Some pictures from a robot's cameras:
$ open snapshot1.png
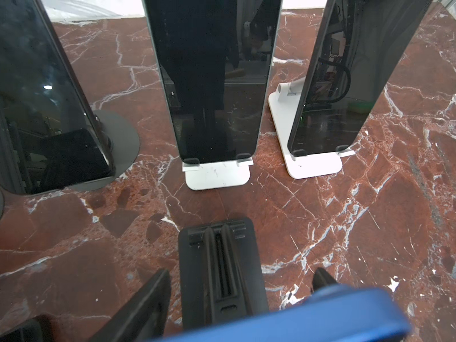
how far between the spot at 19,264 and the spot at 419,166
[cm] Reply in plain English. In the real scene, the spot at 19,264 and the spot at 419,166 are separated by 42.8 cm, point to point.
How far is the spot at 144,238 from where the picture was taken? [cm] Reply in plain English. The scene depth at the spot at 144,238 is 18.1 cm.
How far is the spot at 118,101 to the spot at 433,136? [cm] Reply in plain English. The straight-line distance between the spot at 118,101 and the spot at 433,136 is 41.6 cm.
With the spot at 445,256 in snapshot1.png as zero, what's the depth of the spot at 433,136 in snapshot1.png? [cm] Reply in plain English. With the spot at 445,256 in snapshot1.png set to zero depth, the spot at 433,136 in snapshot1.png sits at 5.7 cm.
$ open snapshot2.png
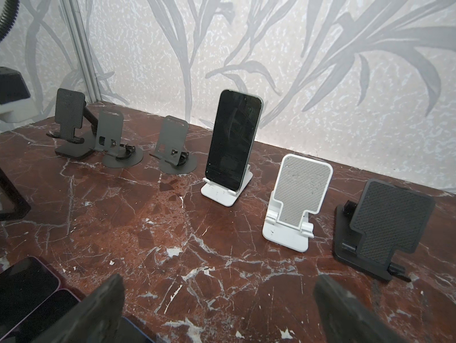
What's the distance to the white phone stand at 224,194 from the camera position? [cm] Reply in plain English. Measured from the camera, the white phone stand at 224,194 is 34.8 cm away.
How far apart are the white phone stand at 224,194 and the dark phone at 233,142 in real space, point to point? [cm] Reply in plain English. The vector from the white phone stand at 224,194 to the dark phone at 233,142 has a length of 9.1 cm.
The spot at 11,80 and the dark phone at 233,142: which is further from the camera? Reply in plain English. Of the spot at 11,80 and the dark phone at 233,142, the one sitting further away is the dark phone at 233,142.
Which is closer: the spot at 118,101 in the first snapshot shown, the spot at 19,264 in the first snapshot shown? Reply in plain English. In the comparison between the spot at 118,101 in the first snapshot shown and the spot at 19,264 in the first snapshot shown, the closer to the camera is the spot at 19,264 in the first snapshot shown.
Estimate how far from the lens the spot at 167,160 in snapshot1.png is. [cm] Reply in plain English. The spot at 167,160 in snapshot1.png lies at roughly 21.0 cm from the camera.
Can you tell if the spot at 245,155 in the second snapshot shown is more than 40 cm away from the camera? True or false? False.
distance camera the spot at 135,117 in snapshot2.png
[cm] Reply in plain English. The distance from the camera to the spot at 135,117 in snapshot2.png comes out to 58.6 cm.
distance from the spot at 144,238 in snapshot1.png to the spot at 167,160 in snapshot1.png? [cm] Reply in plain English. From the spot at 144,238 in snapshot1.png to the spot at 167,160 in snapshot1.png it is 7.6 cm.
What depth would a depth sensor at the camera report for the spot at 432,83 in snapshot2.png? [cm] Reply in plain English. The range from the camera to the spot at 432,83 in snapshot2.png is 40.6 cm.
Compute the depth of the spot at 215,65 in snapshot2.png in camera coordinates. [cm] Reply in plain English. The scene depth at the spot at 215,65 in snapshot2.png is 52.7 cm.
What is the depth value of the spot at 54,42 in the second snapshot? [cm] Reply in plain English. The estimated depth of the spot at 54,42 in the second snapshot from the camera is 56.3 cm.
